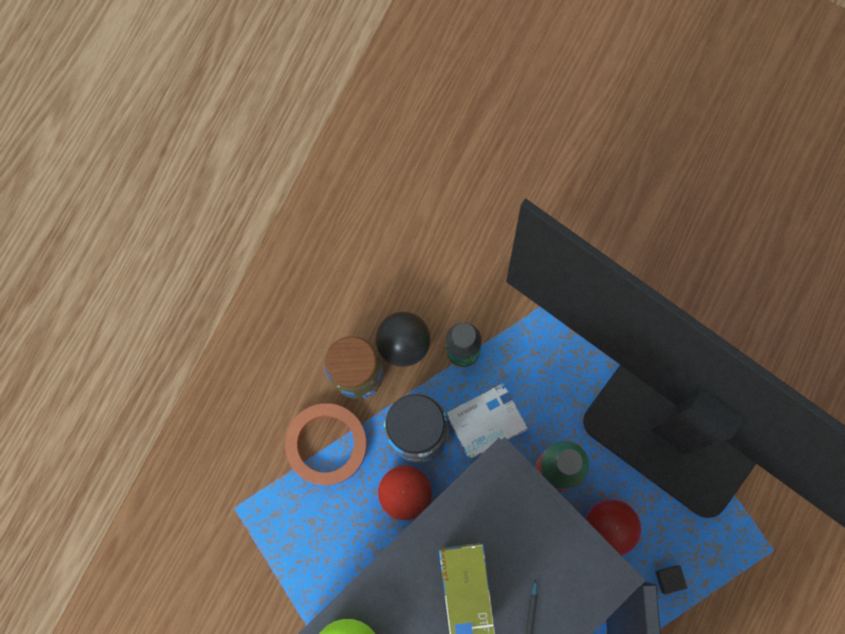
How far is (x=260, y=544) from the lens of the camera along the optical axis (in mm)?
1553

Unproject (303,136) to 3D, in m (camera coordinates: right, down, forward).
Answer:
(-0.239, -0.364, 2.356)

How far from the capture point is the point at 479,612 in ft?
3.401

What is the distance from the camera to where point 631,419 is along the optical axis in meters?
1.559

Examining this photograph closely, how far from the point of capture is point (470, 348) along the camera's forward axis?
1.487 meters

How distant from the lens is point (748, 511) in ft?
5.061

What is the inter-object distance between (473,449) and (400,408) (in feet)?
0.507

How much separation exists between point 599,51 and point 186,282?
3.319 ft

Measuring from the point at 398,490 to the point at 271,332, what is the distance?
288 millimetres

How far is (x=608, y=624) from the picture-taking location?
1494mm

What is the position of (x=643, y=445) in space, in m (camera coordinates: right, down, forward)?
(0.293, 0.171, 1.552)

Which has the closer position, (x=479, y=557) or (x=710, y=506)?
(x=479, y=557)

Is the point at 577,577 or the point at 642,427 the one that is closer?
the point at 577,577

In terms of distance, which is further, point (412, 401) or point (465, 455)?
point (465, 455)

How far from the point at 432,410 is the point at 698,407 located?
32.6 centimetres

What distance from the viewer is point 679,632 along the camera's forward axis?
4.977 ft

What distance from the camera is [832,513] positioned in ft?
4.608
